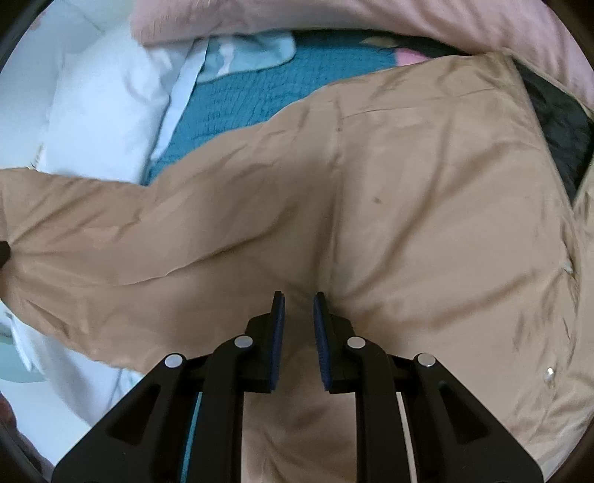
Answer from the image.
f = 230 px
closest between the spot at (445, 389) and the spot at (342, 325):
the spot at (445, 389)
viewer distance to the teal bedspread located at (238, 100):
19.2cm
camera depth of the spot at (147, 152):
20.4cm
